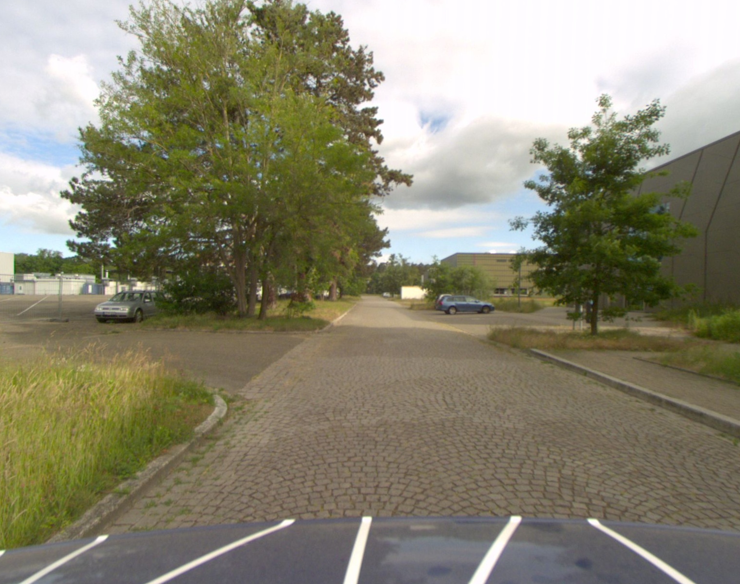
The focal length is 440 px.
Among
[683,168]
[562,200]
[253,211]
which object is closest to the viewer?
[562,200]

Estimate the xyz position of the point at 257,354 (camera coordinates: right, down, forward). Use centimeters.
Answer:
(-296, 165, 1149)

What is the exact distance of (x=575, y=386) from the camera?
8.15m

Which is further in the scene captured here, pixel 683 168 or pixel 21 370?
pixel 683 168

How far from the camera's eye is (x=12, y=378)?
5339 mm

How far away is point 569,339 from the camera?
14448mm

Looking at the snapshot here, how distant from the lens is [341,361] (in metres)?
10.4

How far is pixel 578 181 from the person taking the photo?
43.4 feet

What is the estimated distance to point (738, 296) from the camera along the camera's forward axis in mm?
20012

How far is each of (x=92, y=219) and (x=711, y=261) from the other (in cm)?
3324

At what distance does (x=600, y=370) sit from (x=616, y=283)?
21.2 ft

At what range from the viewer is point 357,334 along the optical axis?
1729cm

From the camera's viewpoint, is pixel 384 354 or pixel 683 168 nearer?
pixel 384 354

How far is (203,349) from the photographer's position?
39.4ft

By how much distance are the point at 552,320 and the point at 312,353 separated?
1812cm

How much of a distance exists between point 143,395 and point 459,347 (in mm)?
9469

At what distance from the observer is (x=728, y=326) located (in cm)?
1501

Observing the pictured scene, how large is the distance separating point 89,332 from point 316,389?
1305cm

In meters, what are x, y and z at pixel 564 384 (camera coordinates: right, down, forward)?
(3.68, 1.75, 8.38)

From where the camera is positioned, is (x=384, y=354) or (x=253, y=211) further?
(x=253, y=211)

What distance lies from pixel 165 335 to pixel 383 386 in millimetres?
11492

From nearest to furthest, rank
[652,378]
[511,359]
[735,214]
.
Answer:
[652,378]
[511,359]
[735,214]

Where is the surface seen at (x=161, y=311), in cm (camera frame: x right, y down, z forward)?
(-965, 92, 2028)
